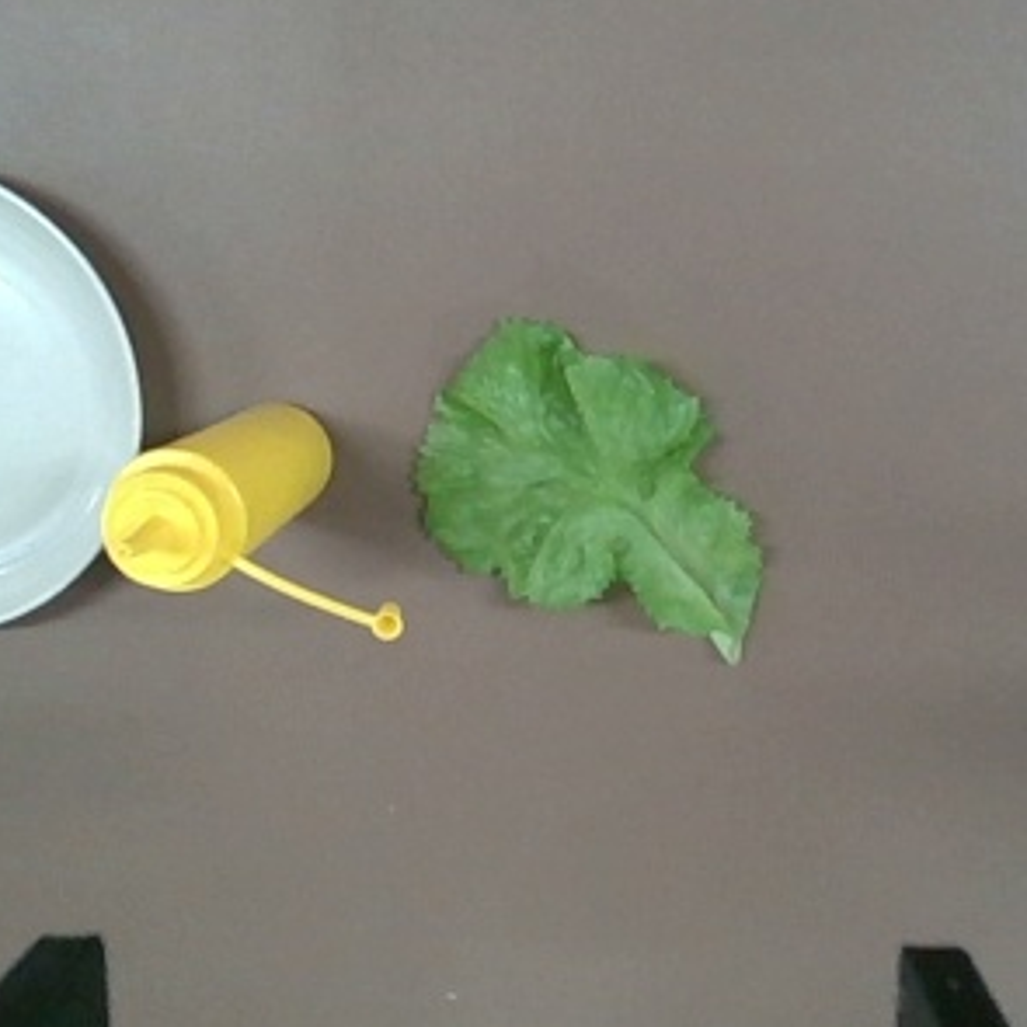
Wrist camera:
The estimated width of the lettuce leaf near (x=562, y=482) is 5.5 inches.
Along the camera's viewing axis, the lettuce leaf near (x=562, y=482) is 22.2 inches out.
